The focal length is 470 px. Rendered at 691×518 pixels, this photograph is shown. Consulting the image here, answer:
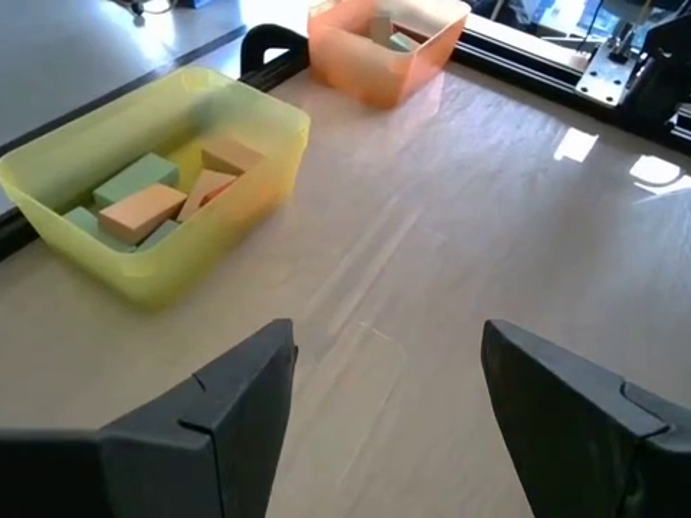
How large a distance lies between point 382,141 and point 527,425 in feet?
1.35

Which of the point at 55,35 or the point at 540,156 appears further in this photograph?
the point at 55,35

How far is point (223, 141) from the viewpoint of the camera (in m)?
0.41

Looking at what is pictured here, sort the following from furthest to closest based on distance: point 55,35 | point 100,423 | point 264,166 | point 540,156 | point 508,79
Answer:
point 55,35
point 508,79
point 540,156
point 264,166
point 100,423

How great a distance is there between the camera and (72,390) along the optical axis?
26.3cm

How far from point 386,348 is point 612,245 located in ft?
0.80

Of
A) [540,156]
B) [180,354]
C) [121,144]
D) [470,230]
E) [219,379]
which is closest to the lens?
[219,379]

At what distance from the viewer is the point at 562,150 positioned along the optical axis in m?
0.50

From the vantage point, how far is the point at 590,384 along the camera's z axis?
0.07m

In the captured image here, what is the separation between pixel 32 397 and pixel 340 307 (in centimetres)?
19.4

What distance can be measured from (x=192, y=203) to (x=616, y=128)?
0.49 meters

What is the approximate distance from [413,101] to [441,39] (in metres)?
0.07

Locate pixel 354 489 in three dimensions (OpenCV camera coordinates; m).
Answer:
(0.005, 0.126, 0.252)

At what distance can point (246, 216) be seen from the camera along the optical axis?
0.34 m

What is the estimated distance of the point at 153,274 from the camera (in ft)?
0.89

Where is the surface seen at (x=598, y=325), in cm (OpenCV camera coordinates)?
(19.0, 5.1, 35.4)

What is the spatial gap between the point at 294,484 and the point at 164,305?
142mm

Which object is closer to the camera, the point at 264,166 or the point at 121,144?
the point at 264,166

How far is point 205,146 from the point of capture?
1.331 ft

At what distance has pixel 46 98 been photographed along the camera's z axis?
1644 mm

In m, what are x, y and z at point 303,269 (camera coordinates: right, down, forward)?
(-0.032, 0.008, 0.347)

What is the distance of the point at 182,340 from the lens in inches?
11.59

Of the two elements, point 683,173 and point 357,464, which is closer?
point 357,464
